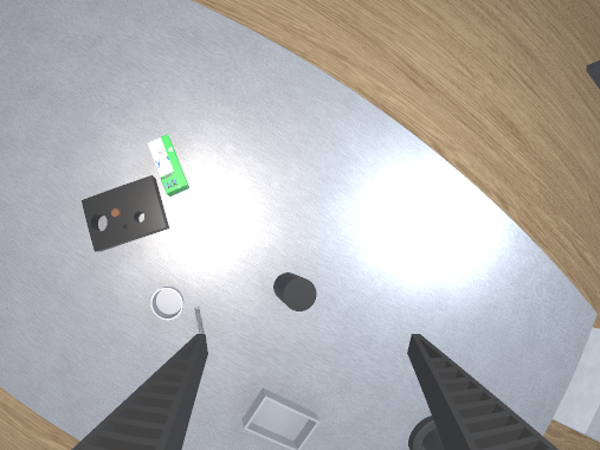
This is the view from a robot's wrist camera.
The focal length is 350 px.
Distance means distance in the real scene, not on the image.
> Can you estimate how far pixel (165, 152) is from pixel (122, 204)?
9.1 centimeters
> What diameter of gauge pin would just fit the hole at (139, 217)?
1.5 centimeters
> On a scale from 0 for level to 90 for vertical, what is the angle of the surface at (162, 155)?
0 deg
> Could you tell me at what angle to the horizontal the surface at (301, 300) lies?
0 deg
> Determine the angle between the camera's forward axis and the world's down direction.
13 deg
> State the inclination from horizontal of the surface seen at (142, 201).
0 deg
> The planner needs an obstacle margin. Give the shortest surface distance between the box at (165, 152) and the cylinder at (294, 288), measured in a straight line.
18.0 centimeters
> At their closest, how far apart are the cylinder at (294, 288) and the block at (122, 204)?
16.9 centimeters
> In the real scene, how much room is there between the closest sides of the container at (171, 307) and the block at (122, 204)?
7.5 centimeters
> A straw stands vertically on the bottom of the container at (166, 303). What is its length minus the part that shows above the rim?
2.3 centimeters
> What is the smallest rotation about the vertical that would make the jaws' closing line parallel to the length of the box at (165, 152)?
66 deg
